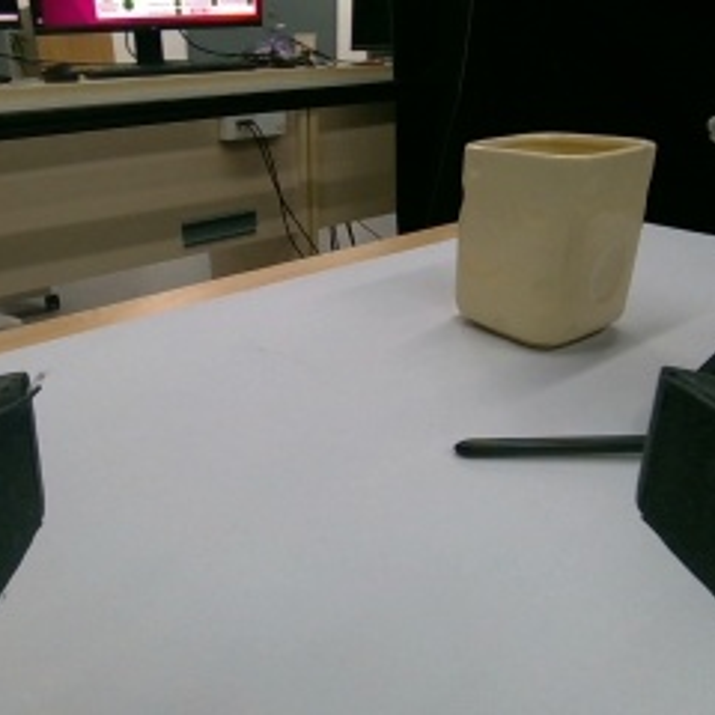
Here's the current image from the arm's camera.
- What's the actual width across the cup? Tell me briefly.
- 98mm or so.
